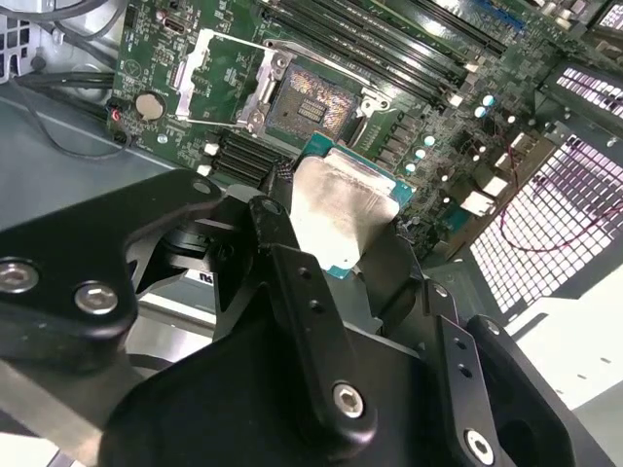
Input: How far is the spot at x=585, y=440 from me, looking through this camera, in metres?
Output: 0.089
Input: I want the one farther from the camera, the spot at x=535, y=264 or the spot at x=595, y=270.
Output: spot at x=535, y=264
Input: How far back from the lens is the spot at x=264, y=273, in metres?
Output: 0.088
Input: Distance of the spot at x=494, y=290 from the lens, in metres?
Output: 0.278
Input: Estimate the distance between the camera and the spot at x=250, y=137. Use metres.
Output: 0.309
